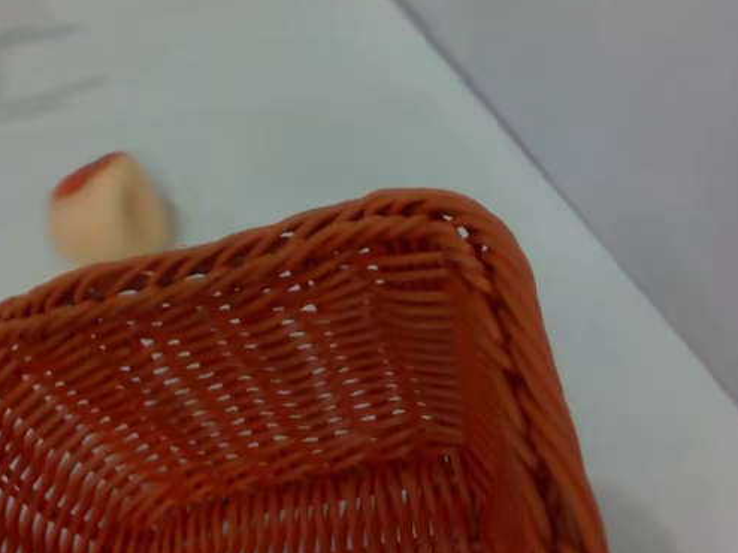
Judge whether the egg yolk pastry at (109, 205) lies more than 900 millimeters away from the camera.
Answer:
no
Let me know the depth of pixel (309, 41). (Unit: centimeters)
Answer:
approx. 58.8 centimeters
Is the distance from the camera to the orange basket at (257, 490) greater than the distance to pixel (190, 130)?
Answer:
no
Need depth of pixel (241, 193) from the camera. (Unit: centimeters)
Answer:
approx. 49.0 centimeters
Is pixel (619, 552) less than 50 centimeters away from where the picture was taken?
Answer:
yes
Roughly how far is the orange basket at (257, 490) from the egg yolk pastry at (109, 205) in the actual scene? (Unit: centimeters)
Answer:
approx. 15.3 centimeters
